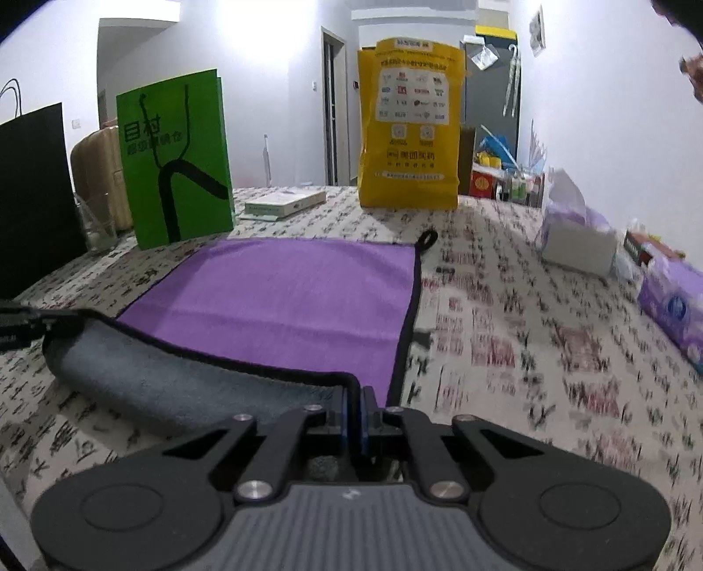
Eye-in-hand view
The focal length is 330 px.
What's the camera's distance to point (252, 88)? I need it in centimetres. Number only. 232.2
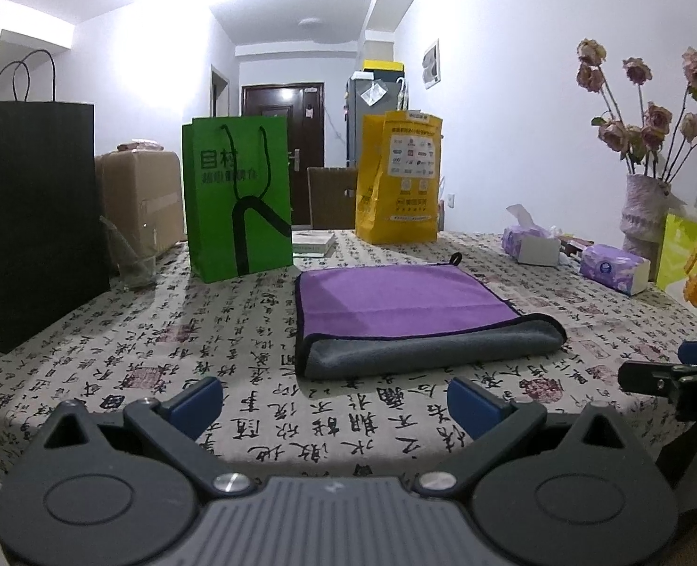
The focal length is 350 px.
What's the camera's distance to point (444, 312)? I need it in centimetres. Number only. 43.8
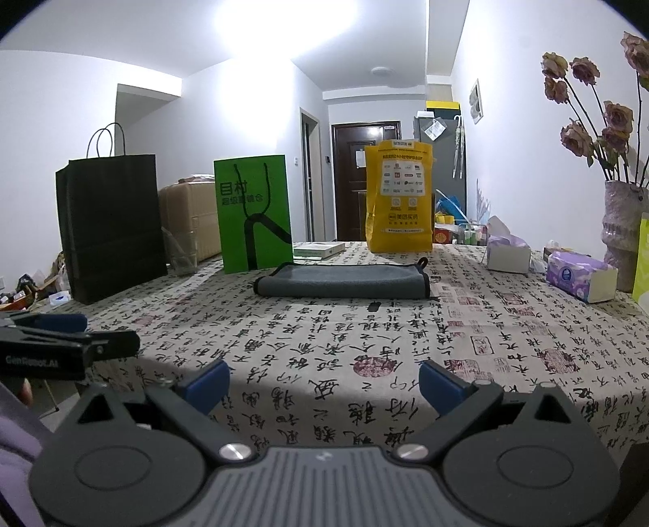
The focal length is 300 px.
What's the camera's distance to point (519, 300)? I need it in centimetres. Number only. 43.1
